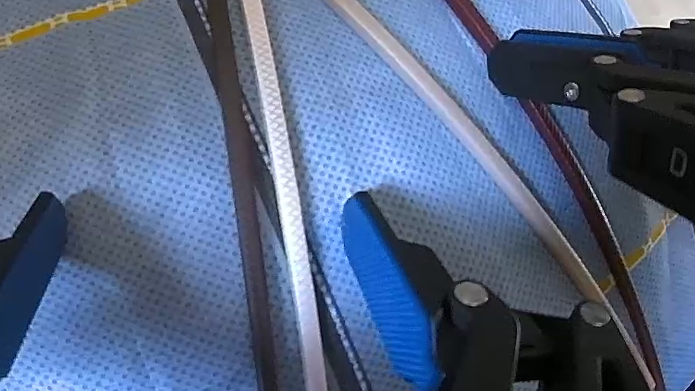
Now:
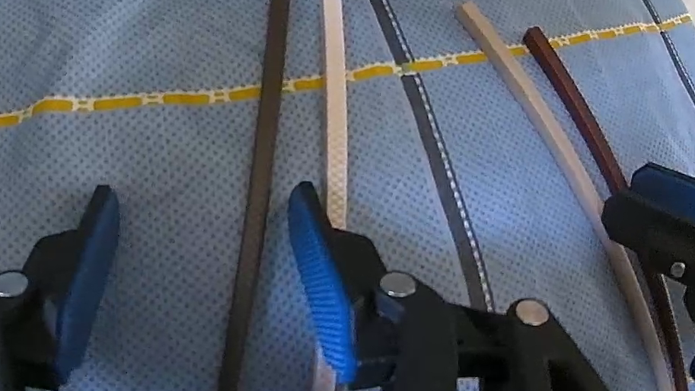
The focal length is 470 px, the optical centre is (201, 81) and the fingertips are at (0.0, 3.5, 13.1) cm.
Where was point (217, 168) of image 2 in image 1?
[5, 105]
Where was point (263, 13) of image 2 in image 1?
out of view
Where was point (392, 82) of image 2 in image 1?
[167, 1]
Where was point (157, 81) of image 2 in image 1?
out of view
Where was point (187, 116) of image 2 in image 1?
out of view
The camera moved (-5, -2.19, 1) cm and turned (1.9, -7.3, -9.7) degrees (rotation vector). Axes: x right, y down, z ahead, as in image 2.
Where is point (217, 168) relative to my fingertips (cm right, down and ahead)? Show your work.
Match in image 1: (5, 105)
Lens distortion: too large to triangulate
Depth ≈ 13.1 cm
Right of the camera = (x − centre x) × depth / focal length = (217 − 201) × 13.1 / 470 = 0.4 cm
Down from the camera = (y − centre y) × depth / focal length = (168 − 81) × 13.1 / 470 = 2.4 cm
From the fingertips = (right, down, depth) − fingertips = (0.4, 2.4, 13.1) − (0.0, 3.5, 13.1) = (0.4, -1.1, 0.0) cm
Between the fingers? yes
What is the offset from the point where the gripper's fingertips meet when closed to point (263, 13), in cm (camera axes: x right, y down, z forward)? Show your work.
Match in image 1: out of view, so can't triangulate
Depth ≈ 15.8 cm
Right of the camera = (x − centre x) × depth / focal length = (263 − 201) × 15.8 / 470 = 2.1 cm
Down from the camera = (y − centre y) × depth / focal length = (13 − 81) × 15.8 / 470 = -2.3 cm
From the fingertips = (right, down, depth) − fingertips = (2.1, -2.3, 15.8) − (0.0, 3.5, 13.1) = (2.1, -5.8, 2.7) cm
Between the fingers? no
